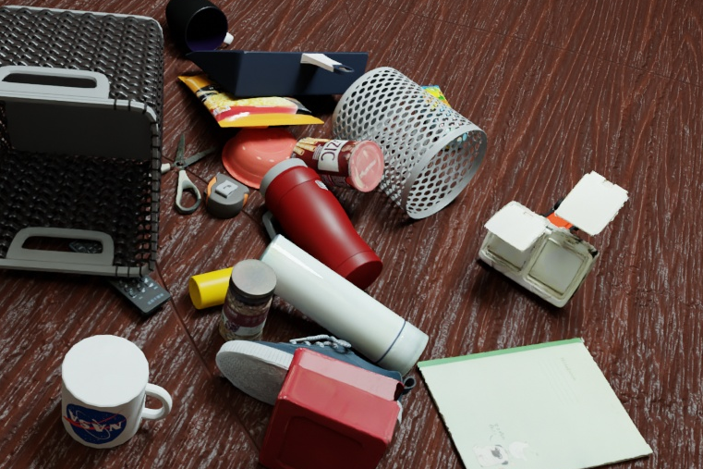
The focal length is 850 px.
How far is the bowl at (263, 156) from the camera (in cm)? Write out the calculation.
Edge pixels: (233, 178), (284, 128)
Physical size across the view ≈ 10.7 cm
Size in pixels = √((284 − 233)² + (178 − 128)²) = 71 px
Distance = focal length × physical size ÷ size in pixels = 850 × 10.7 ÷ 71 = 128.1 cm
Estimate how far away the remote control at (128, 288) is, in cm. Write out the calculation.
Edge pixels: (77, 239), (157, 310)
Physical size across the view ≈ 13.6 cm
Size in pixels = √((157 − 77)² + (310 − 239)²) = 107 px
Distance = focal length × physical size ÷ size in pixels = 850 × 13.6 ÷ 107 = 108.0 cm
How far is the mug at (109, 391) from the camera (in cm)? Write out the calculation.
Edge pixels: (111, 334), (111, 448)
Physical size across the view ≈ 12.5 cm
Size in pixels = 448 − 334 = 114 px
Distance = focal length × physical size ÷ size in pixels = 850 × 12.5 ÷ 114 = 93.2 cm
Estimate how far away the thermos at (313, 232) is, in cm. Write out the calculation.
Edge pixels: (270, 168), (366, 288)
Physical size across the view ≈ 21.0 cm
Size in pixels = √((366 − 270)² + (288 − 168)²) = 154 px
Distance = focal length × physical size ÷ size in pixels = 850 × 21.0 ÷ 154 = 115.9 cm
